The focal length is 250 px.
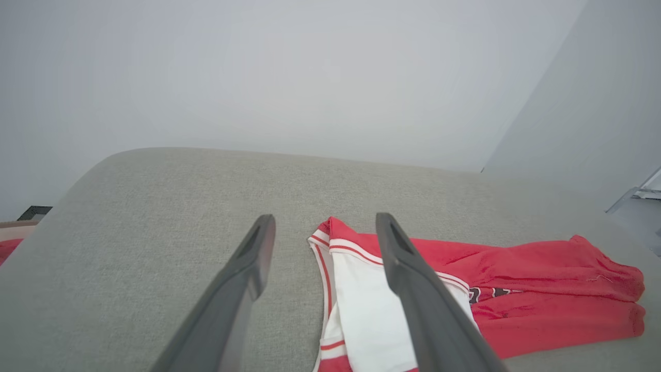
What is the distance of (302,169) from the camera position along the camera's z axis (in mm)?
460

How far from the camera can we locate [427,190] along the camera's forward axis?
0.468 metres

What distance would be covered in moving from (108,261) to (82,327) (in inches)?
2.83

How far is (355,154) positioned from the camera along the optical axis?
0.737 metres

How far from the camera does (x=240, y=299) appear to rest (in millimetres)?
70

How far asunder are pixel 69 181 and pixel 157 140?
0.958 feet

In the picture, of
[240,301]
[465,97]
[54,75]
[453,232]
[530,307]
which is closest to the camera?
[240,301]

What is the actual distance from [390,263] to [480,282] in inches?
11.24

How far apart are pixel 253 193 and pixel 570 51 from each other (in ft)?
2.879

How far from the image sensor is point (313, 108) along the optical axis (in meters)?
0.633

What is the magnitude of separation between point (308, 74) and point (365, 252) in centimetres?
46.0

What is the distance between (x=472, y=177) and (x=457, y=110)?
0.244 metres

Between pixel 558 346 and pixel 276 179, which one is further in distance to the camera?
pixel 276 179

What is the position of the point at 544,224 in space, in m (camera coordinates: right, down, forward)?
(0.388, 0.051, 0.457)

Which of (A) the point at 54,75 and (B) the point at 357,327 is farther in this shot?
(A) the point at 54,75

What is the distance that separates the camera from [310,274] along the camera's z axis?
29.0cm

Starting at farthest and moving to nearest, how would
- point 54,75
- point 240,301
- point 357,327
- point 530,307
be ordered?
point 54,75 > point 530,307 > point 357,327 > point 240,301

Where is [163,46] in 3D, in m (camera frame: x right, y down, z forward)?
(-0.347, -0.309, 0.501)

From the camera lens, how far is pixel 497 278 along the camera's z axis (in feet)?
1.033

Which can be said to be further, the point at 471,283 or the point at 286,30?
the point at 286,30

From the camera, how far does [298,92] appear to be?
0.602 meters

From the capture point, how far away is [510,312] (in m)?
0.290

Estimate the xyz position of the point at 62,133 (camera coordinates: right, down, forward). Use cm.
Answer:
(-64.7, -15.3, 57.0)
